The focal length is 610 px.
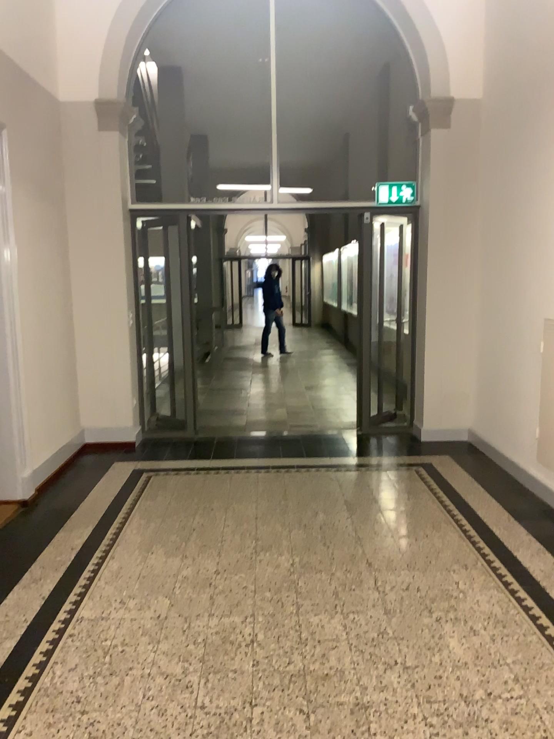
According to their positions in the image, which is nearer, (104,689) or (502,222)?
(104,689)

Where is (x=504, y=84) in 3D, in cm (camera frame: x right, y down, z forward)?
(177, -214, 475)

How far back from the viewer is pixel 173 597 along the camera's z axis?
2.93m

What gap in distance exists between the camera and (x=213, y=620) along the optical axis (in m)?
2.72

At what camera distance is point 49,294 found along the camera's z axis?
4.82 m

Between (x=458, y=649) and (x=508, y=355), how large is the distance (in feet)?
9.13

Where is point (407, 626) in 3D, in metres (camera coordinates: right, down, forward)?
(0.57, 1.15, 2.67)

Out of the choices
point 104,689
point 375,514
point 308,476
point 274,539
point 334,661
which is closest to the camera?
point 104,689

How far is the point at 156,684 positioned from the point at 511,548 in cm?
206

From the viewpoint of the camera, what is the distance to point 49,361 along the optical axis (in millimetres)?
4727

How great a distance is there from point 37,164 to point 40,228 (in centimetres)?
46

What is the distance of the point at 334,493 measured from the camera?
4.29m

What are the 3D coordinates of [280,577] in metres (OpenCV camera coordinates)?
(0.02, 1.09, 3.11)

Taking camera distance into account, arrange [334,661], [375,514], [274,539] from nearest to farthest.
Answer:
[334,661] < [274,539] < [375,514]

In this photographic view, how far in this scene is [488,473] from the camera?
465 cm

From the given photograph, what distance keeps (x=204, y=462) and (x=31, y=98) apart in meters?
2.99

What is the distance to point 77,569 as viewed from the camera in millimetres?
3223

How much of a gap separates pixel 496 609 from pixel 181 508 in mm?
2054

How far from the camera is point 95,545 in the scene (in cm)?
349

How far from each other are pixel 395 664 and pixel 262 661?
0.52 meters

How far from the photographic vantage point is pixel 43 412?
4.52 m
